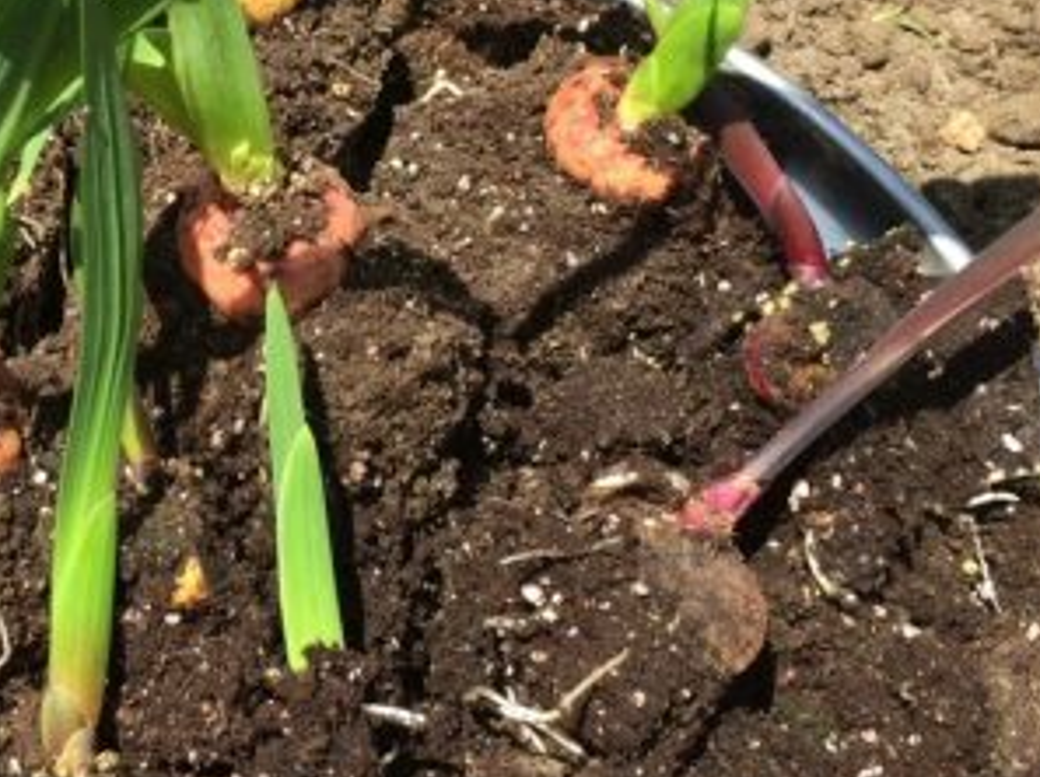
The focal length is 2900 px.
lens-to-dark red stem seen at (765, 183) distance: 62.4 cm
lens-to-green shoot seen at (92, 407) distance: 51.4 cm
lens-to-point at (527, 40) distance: 66.6 cm
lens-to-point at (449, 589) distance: 58.3 cm
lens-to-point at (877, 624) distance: 58.8 cm
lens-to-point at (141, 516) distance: 57.3 cm
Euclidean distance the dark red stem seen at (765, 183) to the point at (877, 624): 9.8 cm
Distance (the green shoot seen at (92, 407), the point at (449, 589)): 10.8 cm
